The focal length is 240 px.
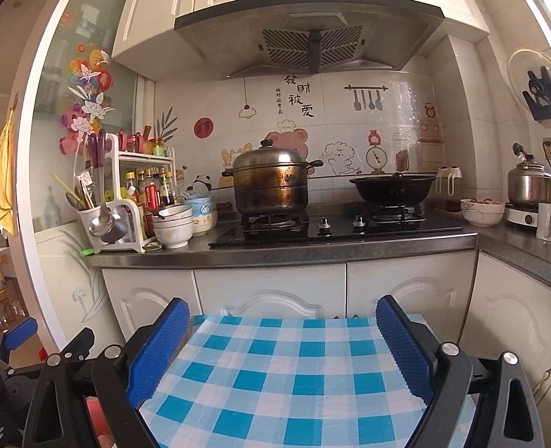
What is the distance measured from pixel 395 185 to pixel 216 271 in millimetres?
586

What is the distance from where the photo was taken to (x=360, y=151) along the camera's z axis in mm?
1038

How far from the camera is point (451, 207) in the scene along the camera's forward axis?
0.83 meters

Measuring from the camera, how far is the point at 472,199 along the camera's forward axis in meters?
0.63

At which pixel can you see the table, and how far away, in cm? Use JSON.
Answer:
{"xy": [295, 398], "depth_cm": 35.0}

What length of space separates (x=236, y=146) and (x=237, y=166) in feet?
1.29

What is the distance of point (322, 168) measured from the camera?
107.6 centimetres

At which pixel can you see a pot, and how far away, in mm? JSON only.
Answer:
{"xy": [271, 187], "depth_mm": 745}

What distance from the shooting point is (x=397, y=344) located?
83 mm

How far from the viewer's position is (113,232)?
639mm

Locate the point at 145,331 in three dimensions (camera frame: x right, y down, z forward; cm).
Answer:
(-5.4, 4.3, 8.2)

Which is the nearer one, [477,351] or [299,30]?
[477,351]

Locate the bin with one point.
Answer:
[96, 418]

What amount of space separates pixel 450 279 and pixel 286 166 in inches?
23.84

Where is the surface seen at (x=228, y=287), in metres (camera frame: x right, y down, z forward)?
(-0.130, 0.175, 0.646)

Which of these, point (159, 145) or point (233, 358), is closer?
point (233, 358)

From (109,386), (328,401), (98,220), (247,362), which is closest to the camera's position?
(109,386)

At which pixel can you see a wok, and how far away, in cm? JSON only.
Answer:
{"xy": [394, 189], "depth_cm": 68.7}

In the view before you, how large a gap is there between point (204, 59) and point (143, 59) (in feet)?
1.09

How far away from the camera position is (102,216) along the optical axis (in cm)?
59.7

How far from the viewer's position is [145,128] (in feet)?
2.75
